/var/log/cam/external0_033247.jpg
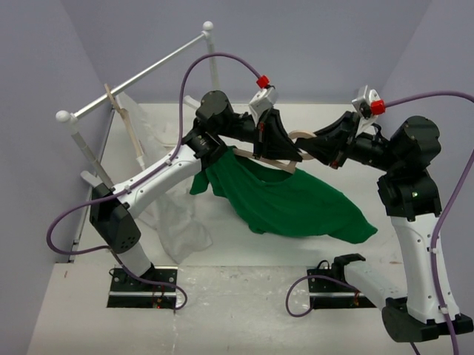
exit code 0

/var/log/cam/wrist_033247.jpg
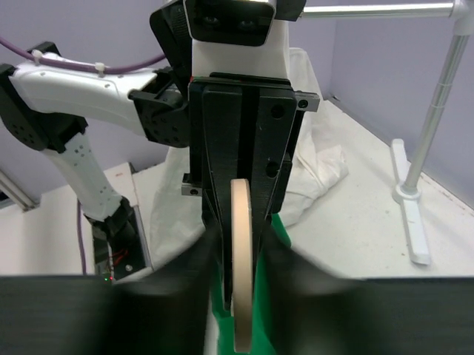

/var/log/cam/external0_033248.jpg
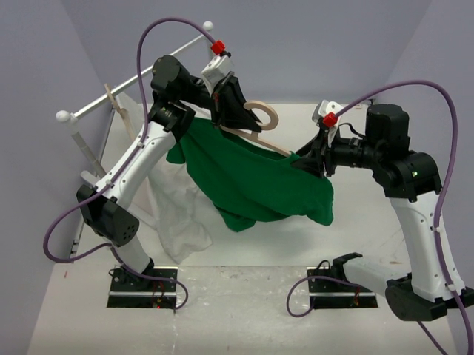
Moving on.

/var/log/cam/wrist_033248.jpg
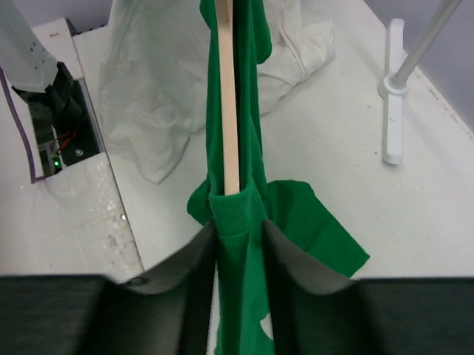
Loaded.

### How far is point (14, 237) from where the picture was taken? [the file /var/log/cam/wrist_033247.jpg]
76.6 centimeters

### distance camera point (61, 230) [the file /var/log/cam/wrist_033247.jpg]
75.7 centimeters

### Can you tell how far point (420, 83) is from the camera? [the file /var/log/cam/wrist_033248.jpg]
63.4 centimeters

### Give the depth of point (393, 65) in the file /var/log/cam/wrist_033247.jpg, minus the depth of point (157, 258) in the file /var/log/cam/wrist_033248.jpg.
23.3 centimeters

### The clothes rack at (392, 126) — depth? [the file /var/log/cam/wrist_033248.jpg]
57.6 centimeters

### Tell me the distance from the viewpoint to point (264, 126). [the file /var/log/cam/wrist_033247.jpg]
16.0 centimeters

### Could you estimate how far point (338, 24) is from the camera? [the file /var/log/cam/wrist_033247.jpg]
87.8 centimeters

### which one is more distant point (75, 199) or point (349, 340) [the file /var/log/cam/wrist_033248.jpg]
point (75, 199)

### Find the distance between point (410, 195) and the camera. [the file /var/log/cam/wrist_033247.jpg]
66.1 centimeters

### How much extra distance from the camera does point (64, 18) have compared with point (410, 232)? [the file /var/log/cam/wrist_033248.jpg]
17.8 centimeters

